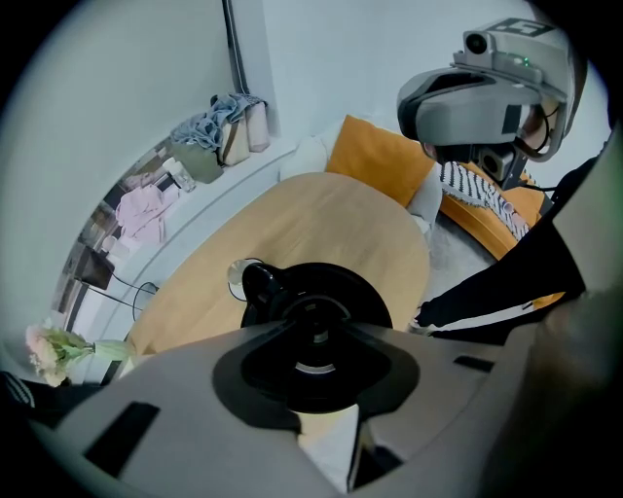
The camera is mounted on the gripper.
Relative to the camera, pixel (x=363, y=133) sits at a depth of 22 inches.
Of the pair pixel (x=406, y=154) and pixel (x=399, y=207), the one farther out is pixel (x=406, y=154).
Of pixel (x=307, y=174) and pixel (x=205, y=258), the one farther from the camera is pixel (x=307, y=174).
